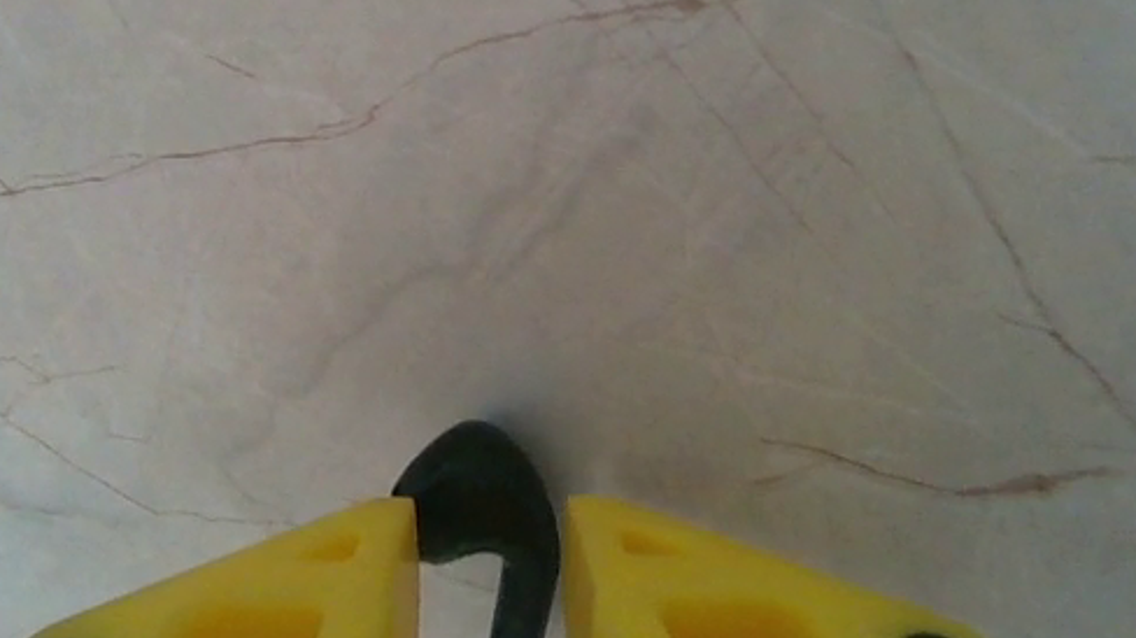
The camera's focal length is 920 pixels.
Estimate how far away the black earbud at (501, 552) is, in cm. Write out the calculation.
Physical size: about 2.5 cm
Opposite edges: (436, 439), (545, 628)
Size in pixels = sqrt((545 - 436)^2 + (628 - 439)^2) = 218 px
Distance from the camera = focal length * physical size / size in pixels = 920 * 2.5 / 218 = 10.6 cm
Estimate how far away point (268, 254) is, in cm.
11.1
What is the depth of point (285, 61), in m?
0.102
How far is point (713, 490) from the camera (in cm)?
9.7
